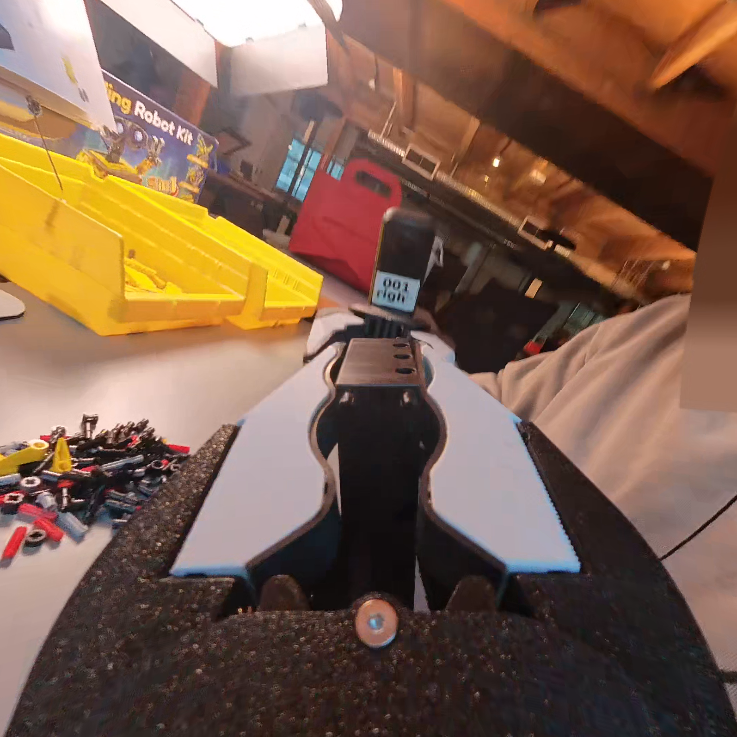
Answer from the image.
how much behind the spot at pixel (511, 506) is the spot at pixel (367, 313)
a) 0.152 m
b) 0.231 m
b)
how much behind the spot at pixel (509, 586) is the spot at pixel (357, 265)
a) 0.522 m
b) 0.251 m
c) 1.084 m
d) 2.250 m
c)
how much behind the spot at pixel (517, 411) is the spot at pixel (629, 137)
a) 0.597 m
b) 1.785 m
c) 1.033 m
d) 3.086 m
d)
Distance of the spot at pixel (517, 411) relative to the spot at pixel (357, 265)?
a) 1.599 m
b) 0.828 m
b)
